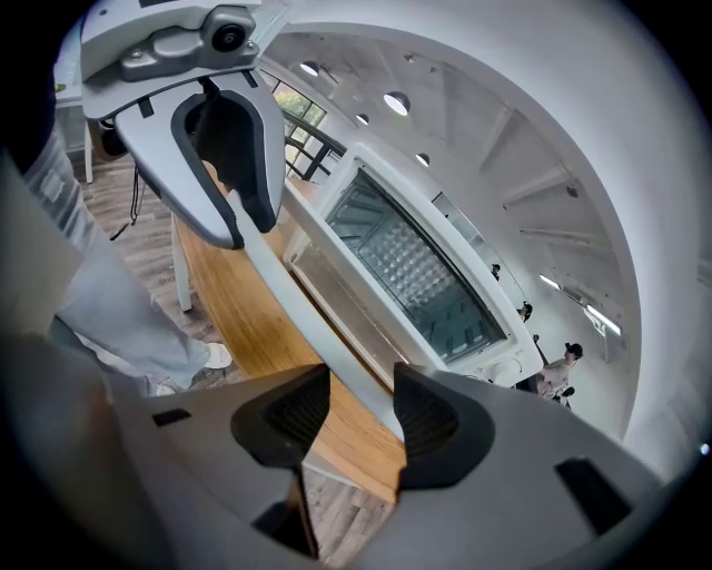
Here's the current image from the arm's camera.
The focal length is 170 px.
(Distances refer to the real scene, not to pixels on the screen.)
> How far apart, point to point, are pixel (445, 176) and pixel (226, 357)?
622cm
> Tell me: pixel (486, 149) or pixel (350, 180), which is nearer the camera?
Pixel (350, 180)
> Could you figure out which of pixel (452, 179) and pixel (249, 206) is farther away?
Pixel (452, 179)
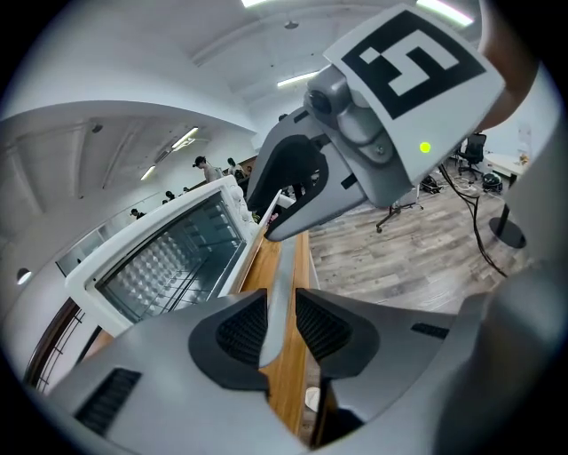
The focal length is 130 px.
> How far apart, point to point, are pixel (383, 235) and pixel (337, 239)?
51cm
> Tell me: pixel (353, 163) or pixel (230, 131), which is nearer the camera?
Pixel (353, 163)
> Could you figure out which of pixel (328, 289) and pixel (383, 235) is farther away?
Pixel (383, 235)
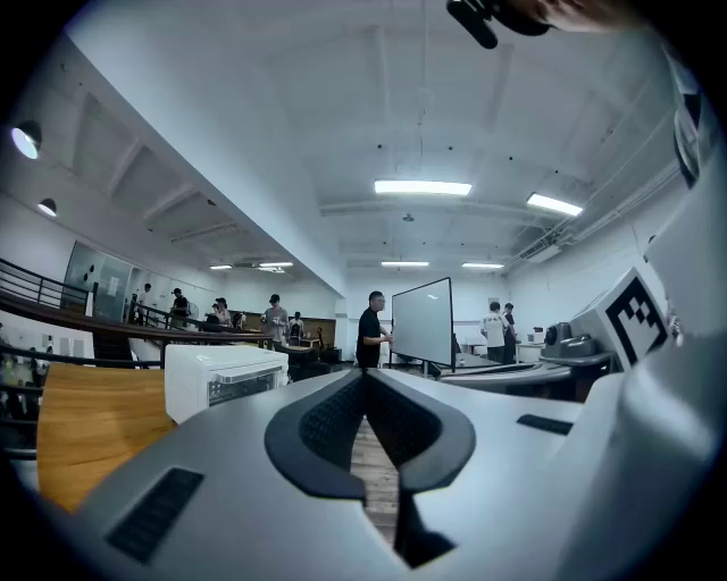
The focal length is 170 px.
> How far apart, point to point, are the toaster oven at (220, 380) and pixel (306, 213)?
278cm
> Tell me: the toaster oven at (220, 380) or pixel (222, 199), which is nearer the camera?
The toaster oven at (220, 380)
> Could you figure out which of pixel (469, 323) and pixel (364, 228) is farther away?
Pixel (469, 323)
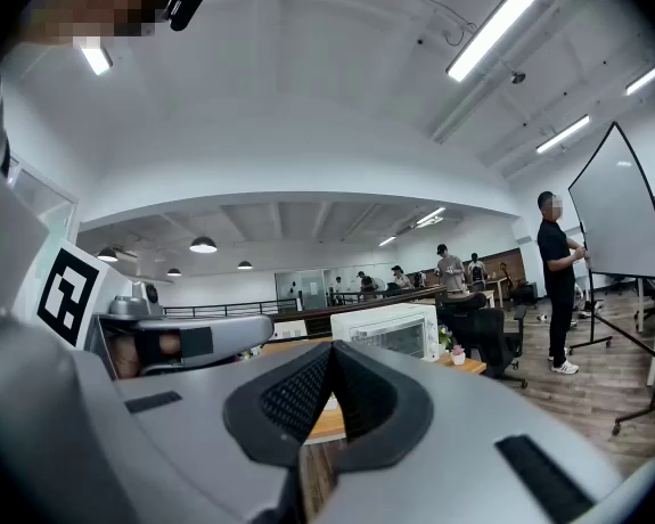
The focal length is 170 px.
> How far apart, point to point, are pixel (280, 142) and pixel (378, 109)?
158cm
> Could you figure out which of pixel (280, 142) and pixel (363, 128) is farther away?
Pixel (363, 128)
